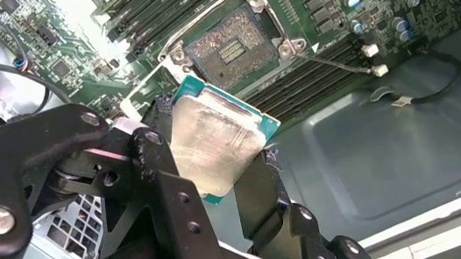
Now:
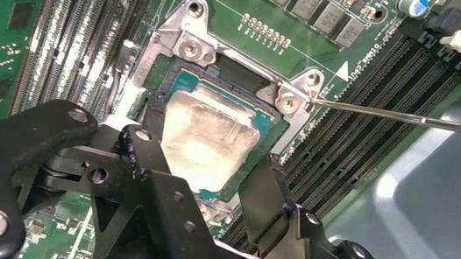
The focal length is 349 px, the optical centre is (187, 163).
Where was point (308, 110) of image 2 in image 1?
[291, 59]
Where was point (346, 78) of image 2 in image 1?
[315, 51]
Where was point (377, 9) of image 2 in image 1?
[341, 21]
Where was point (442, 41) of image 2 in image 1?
[361, 48]
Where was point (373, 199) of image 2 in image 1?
[302, 127]
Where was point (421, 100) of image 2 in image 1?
[344, 79]
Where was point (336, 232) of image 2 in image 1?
[276, 141]
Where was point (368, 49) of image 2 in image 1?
[330, 40]
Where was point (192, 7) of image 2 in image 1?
out of view
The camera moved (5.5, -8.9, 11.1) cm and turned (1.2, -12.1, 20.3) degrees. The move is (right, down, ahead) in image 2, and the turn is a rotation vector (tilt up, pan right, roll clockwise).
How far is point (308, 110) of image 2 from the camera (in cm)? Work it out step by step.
Same point in image 1: (291, 59)
Lens distortion: small
Corrected for the turn = (291, 59) rotated by (-1.2, 12.1, -20.3) degrees = (329, 14)
Parallax in y = 14 - 110 = -96 px
Pixels from centre = 14 - 163 = -149 px
Depth = (focal length * move down - pixels from centre * move ahead) / parallax = (349 * (-8.9) - (-149) * 11.1) / (-96) = (-3106.1 - (-1653.9)) / (-96) = -1452.2 / (-96) = 15.1 cm
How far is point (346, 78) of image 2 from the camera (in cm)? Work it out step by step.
Same point in image 1: (315, 51)
Lens distortion: small
Corrected for the turn = (315, 51) rotated by (-1.2, 12.1, -20.3) degrees = (352, -5)
Parallax in y = -5 - 78 = -83 px
Pixels from centre = -5 - 163 = -168 px
Depth = (focal length * move down - pixels from centre * move ahead) / parallax = (349 * (-8.9) - (-168) * 11.1) / (-83) = (-3106.1 - (-1864.8)) / (-83) = -1241.3 / (-83) = 15.0 cm
